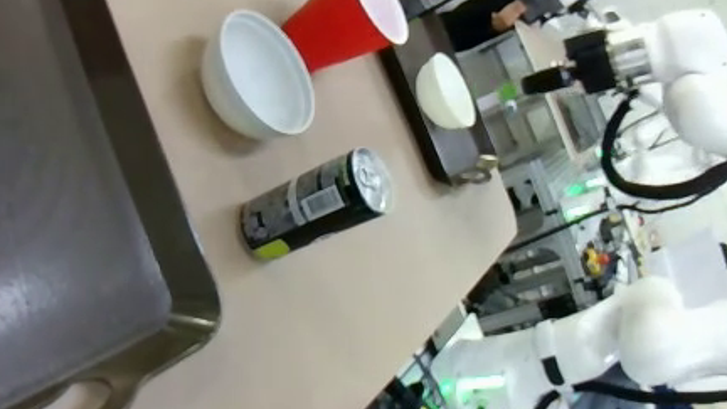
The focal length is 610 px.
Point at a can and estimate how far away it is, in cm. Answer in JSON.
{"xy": [342, 192], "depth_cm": 41.6}
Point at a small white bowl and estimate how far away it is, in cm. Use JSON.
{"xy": [244, 47], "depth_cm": 53.0}
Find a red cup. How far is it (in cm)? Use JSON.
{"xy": [354, 15], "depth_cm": 54.8}
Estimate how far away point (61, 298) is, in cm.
34.0
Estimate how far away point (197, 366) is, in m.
0.405
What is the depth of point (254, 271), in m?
0.486
